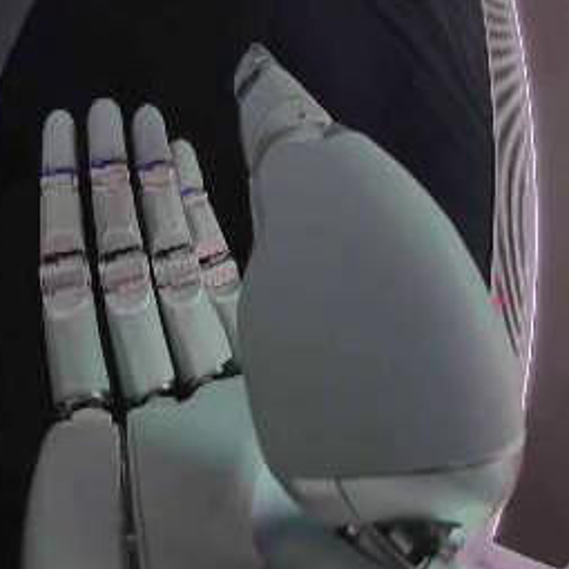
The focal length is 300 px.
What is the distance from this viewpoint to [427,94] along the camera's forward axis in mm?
1037

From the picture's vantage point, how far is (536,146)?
129.2 centimetres

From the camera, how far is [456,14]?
1.166 m

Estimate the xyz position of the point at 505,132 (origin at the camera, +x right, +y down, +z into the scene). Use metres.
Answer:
(1.328, -0.646, 1.410)

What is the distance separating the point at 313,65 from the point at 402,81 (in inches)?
17.04

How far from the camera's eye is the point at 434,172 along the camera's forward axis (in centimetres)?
109.8

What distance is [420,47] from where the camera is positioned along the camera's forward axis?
3.270 ft

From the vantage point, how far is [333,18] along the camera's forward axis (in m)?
0.741

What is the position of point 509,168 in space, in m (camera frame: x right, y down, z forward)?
(1.319, -0.466, 1.412)

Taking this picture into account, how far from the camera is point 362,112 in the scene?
84.8 cm

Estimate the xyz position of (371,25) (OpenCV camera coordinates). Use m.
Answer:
(0.305, -0.687, 0.832)

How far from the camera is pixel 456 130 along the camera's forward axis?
1187 millimetres

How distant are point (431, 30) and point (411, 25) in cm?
18.0

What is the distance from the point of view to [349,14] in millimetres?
773
